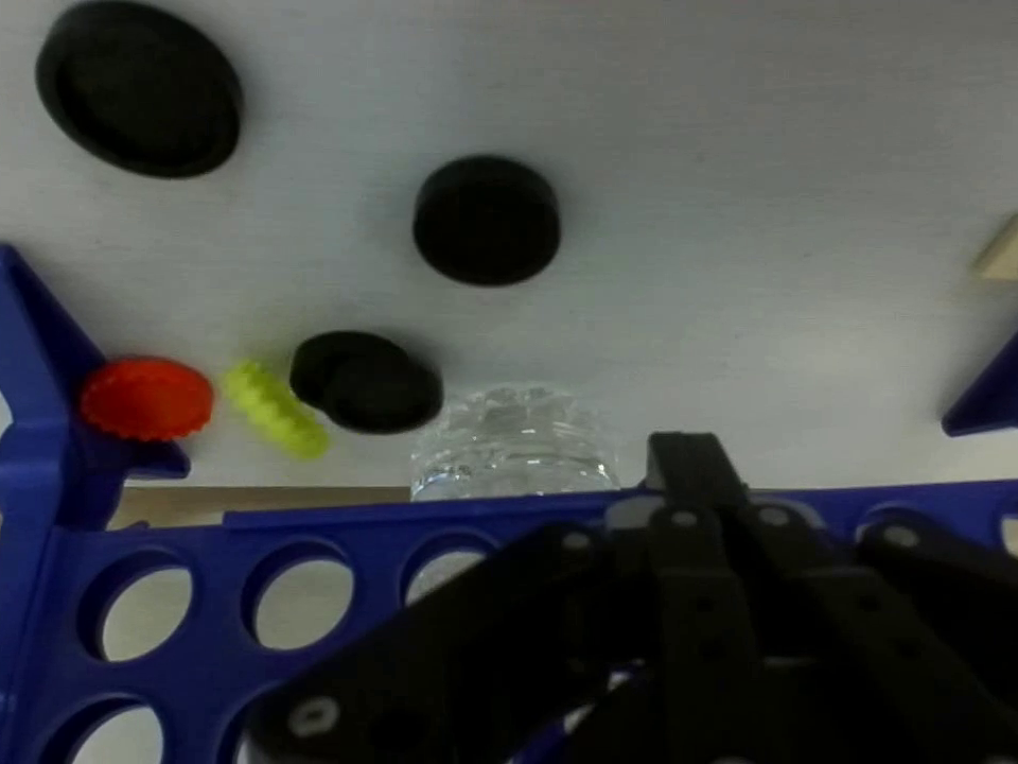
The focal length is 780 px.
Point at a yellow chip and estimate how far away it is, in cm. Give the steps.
Pixel: (277, 407)
Edges: (256, 431), (293, 395)
Size in pixels = sqrt((293 - 256)^2 + (431 - 395)^2) = 52 px
Real size ≈ 1.5 cm
Distance from the camera = focal length * real size / size in pixels = 780 * 1.5 / 52 = 22.5 cm
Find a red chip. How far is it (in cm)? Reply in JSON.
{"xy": [145, 398], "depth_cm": 20.7}
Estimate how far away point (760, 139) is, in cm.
16.0
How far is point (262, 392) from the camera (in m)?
0.21
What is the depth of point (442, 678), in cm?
9.2
